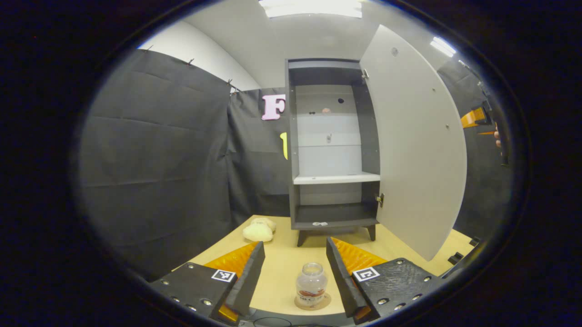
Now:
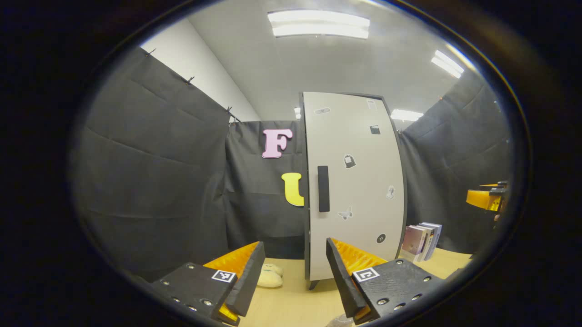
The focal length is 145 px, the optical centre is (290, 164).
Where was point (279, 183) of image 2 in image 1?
[278, 142]
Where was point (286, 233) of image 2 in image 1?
[284, 190]
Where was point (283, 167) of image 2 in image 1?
[282, 127]
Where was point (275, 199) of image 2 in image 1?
[274, 156]
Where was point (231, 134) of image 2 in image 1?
[232, 102]
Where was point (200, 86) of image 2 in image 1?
[200, 65]
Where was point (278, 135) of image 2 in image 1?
[277, 99]
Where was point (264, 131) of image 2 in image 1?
[264, 96]
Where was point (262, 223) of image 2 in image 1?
[262, 181]
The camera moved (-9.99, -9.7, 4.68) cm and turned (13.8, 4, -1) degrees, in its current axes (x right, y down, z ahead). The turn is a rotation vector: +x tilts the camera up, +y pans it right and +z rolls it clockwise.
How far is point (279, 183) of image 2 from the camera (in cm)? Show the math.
In image 1: (278, 142)
Lens distortion: small
With the camera's turn undone = (278, 142) rotated by (-13.8, -4, 1) degrees = (268, 177)
Shift in x = 268 - 279 = -11 px
Pixels from centre = 268 - 290 = -22 px
Depth = (focal length · move right - pixels from centre · move ahead) / shift = (145 · (-9.99) - (-22) · 4.68) / (-11) = (-1448.55 - (-102.96)) / (-11) = -1345.59 / (-11) = 122.3 cm
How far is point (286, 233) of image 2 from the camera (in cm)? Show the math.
In image 1: (284, 190)
Lens distortion: too large to triangulate
Estimated depth ≈ 104.6 cm
